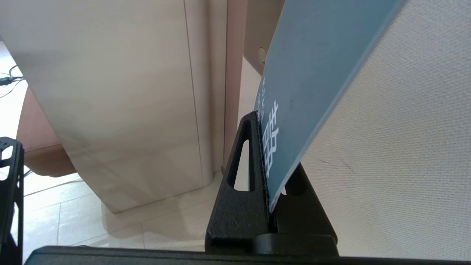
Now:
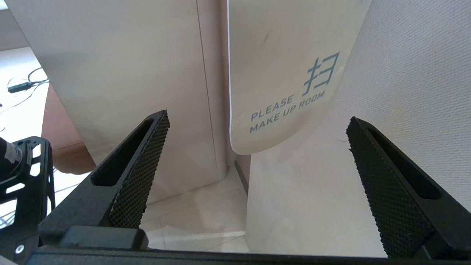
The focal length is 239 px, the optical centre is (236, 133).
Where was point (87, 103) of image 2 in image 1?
[65, 103]
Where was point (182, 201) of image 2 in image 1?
[165, 206]
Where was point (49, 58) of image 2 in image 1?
[24, 55]
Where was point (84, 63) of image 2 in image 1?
[64, 62]
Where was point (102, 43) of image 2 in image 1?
[84, 43]
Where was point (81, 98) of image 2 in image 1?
[59, 98]
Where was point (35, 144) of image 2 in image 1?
[6, 146]
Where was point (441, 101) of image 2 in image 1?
[420, 130]
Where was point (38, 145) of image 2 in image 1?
[9, 147]
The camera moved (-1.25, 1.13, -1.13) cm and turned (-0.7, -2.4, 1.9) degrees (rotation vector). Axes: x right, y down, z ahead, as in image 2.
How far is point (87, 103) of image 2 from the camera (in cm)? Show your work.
In image 1: (65, 103)
Lens distortion: small
With the camera's turn undone = (65, 103) rotated by (0.7, 2.4, -1.9) degrees = (79, 106)
Disparity in x = 79 - 87 = -8 px, too small to triangulate
Estimated depth ~ 60.2 cm
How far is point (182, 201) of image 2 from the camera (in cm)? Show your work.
In image 1: (165, 206)
Lens distortion: small
With the camera's turn undone = (165, 206) rotated by (0.7, 2.4, -1.9) degrees = (178, 204)
Disparity in x = 178 - 182 = -4 px, too small to triangulate
Estimated depth ~ 105.0 cm
